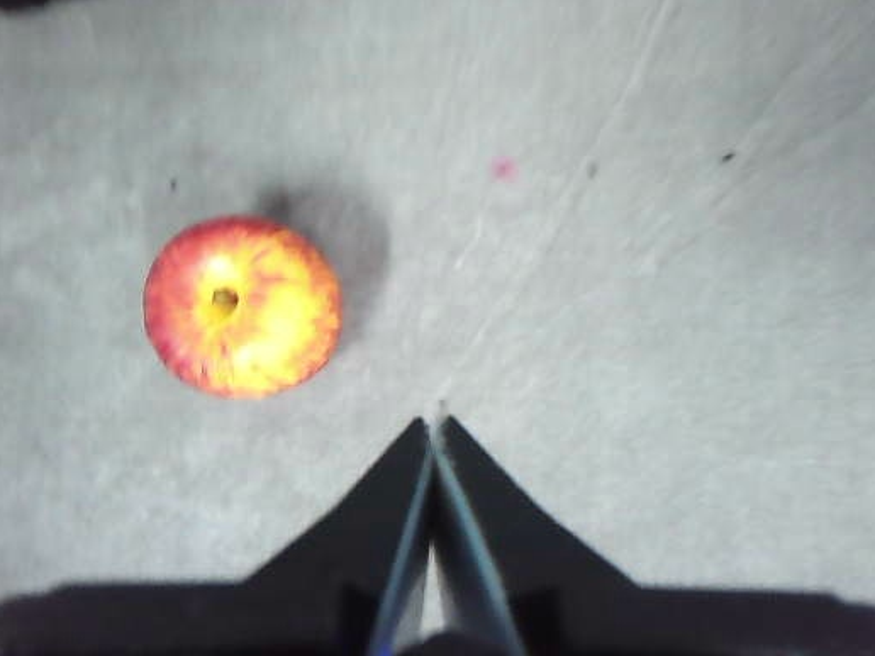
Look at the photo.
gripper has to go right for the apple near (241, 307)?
no

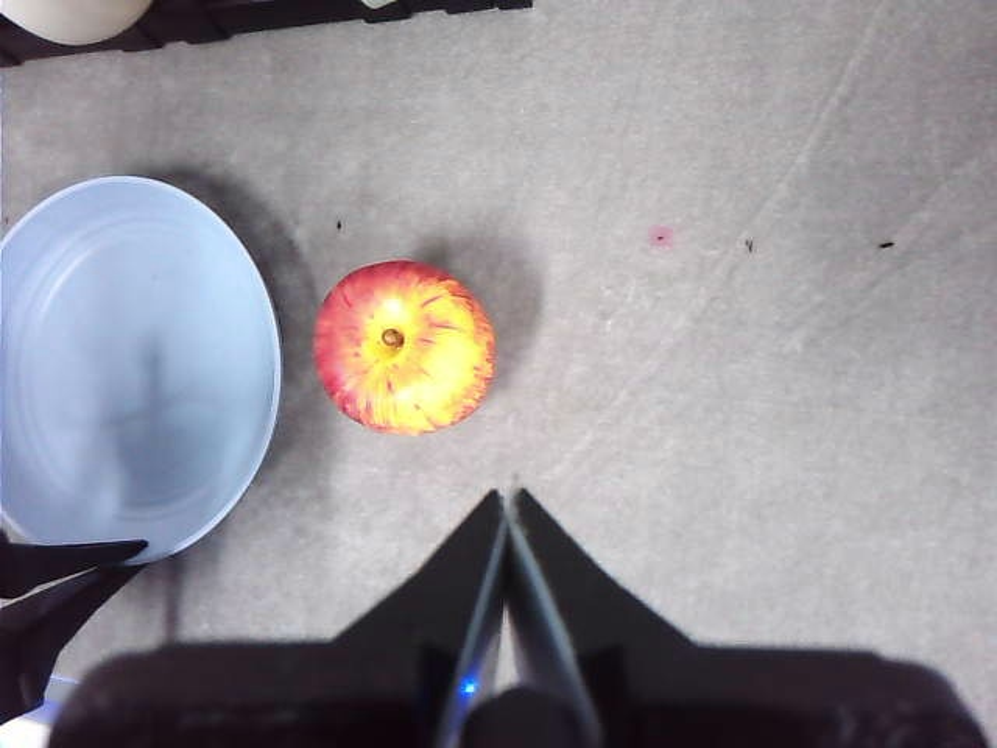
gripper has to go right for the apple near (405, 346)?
no

